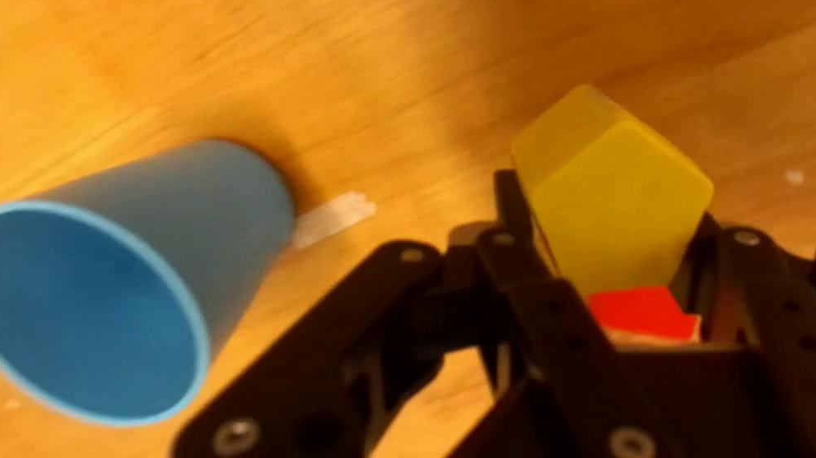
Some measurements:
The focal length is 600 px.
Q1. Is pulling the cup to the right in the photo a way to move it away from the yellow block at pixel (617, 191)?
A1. no

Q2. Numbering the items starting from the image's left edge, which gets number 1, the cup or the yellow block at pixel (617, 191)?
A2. the cup

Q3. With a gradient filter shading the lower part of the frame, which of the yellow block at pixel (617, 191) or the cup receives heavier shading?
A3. the cup

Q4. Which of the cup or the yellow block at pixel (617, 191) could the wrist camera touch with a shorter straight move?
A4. the yellow block

